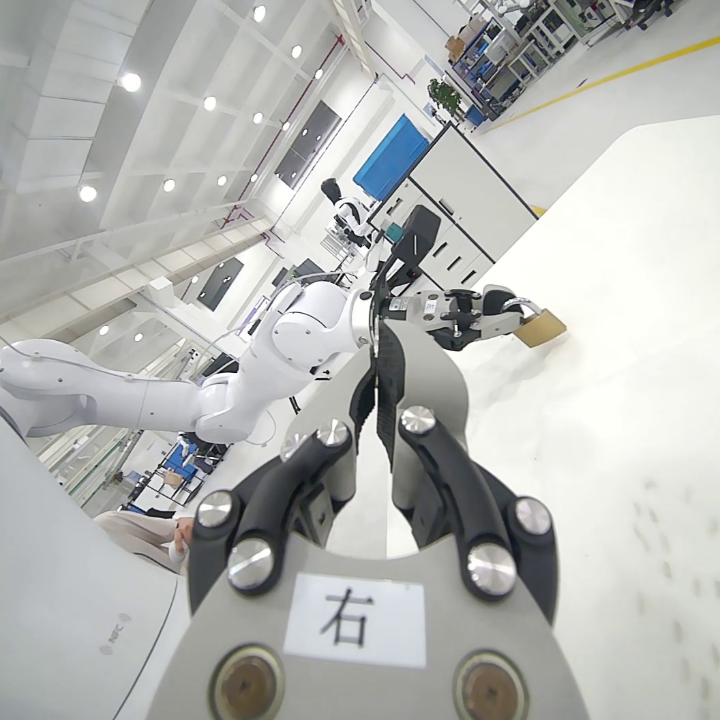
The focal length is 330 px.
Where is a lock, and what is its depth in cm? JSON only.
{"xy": [537, 328], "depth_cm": 34.3}
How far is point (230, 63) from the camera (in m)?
4.03
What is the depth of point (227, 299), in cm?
603.6
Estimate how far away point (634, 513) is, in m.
0.19
